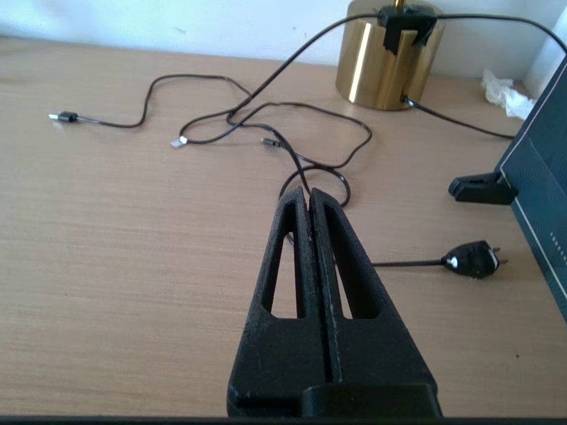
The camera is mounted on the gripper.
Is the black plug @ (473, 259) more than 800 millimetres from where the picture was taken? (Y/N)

N

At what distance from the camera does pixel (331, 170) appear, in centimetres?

Somewhere near 41.5 centimetres.

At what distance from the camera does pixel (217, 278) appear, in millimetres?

Its depth is about 320 millimetres.

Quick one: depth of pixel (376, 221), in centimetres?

It's about 38.1 centimetres away.

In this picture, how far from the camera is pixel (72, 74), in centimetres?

Around 51.6 centimetres.

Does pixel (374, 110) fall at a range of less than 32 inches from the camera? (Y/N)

Y

